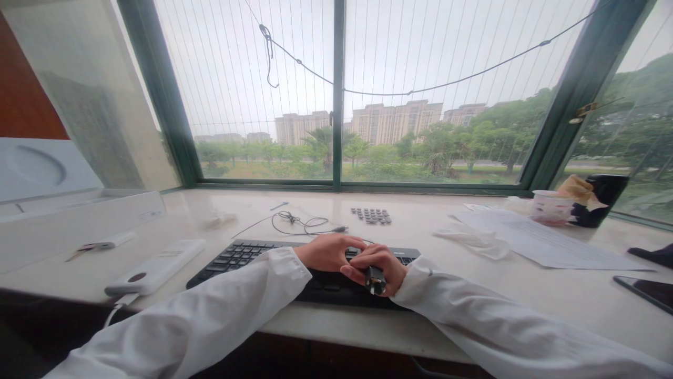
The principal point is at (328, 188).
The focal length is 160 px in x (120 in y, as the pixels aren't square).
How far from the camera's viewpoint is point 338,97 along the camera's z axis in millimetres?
720

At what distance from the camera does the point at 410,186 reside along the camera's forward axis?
0.88m

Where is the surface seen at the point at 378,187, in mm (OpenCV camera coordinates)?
(282, -7, 910)

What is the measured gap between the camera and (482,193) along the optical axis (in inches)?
33.16

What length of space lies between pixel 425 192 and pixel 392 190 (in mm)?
167

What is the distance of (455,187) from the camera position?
2.816 feet

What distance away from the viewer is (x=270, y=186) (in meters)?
1.04

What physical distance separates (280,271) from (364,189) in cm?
73.5

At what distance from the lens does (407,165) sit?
5539 millimetres

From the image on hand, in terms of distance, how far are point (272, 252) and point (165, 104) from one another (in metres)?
1.18

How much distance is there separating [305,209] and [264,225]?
0.18 m

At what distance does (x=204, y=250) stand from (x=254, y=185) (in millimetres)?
731

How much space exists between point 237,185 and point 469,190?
53.45 inches

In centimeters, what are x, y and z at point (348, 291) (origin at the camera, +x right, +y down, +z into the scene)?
(3.3, 21.5, 25.9)

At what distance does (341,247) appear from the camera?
0.30m

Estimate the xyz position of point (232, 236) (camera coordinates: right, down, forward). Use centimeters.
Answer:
(-26.7, 17.5, 45.7)

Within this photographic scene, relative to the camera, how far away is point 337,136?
793mm

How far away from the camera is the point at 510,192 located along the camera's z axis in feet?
2.72
